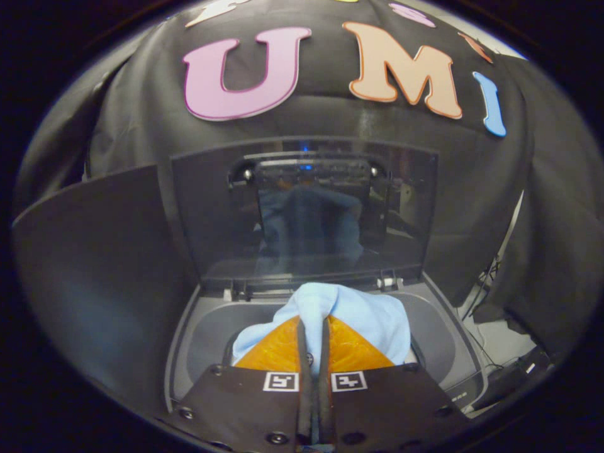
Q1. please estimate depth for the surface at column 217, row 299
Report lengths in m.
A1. I'd say 0.276 metres.

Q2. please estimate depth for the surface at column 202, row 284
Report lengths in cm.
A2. Somewhere near 28.9 centimetres.

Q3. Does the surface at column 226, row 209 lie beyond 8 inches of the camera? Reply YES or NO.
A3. YES

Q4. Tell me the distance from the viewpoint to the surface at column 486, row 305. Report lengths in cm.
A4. Roughly 74.6 centimetres.

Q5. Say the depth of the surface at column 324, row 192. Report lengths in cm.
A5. Approximately 24.0 centimetres.

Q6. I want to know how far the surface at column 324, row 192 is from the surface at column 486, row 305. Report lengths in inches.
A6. I'd say 51.0 inches.

